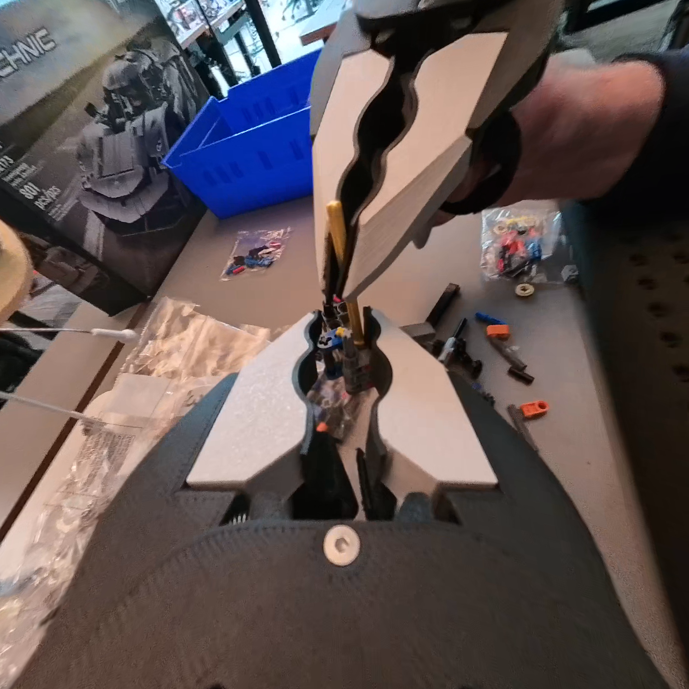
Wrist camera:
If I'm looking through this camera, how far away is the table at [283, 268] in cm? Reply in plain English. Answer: The table at [283, 268] sits about 36 centimetres away.
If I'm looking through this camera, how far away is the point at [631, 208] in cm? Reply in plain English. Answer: The point at [631, 208] sits about 22 centimetres away.
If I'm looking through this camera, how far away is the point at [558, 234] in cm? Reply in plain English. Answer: The point at [558, 234] sits about 25 centimetres away.
